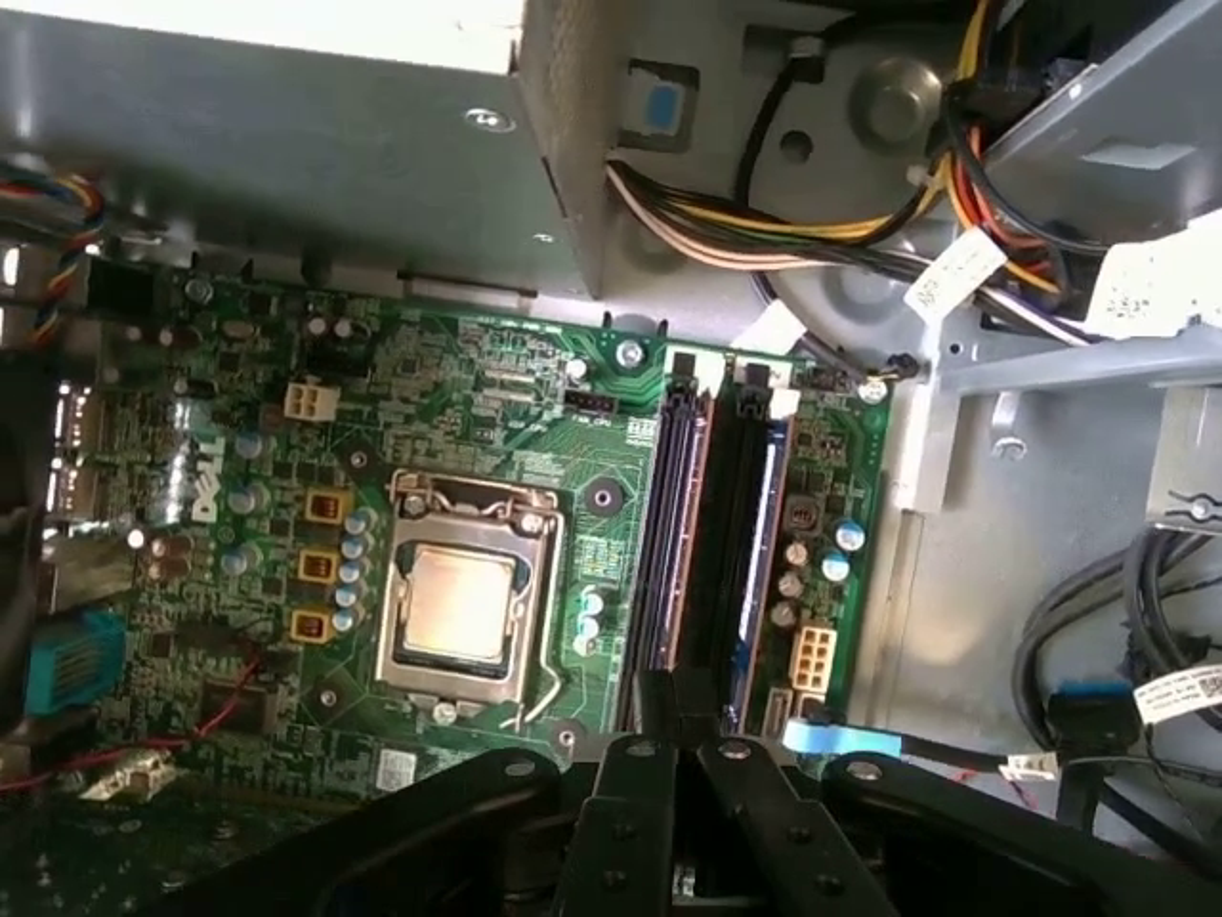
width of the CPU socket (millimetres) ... 49
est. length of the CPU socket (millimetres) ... 72
